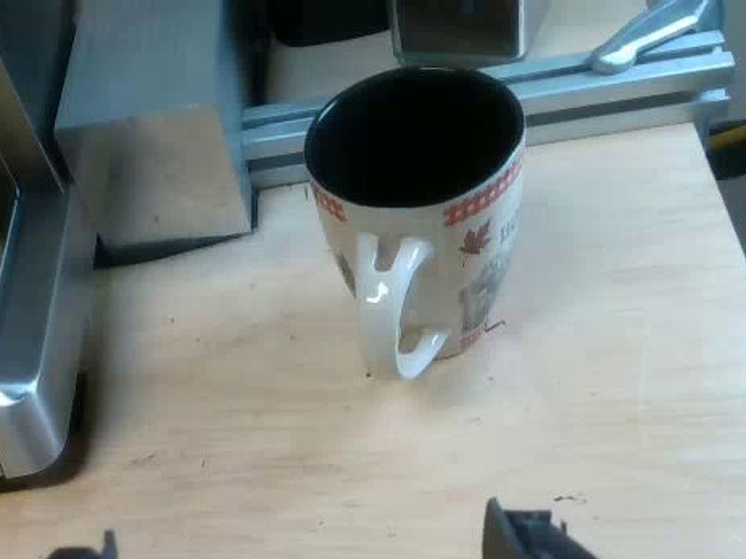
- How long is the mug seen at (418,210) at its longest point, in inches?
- Around 4.8 inches long.
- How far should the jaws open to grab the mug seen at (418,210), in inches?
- I'd estimate 2.9 inches.
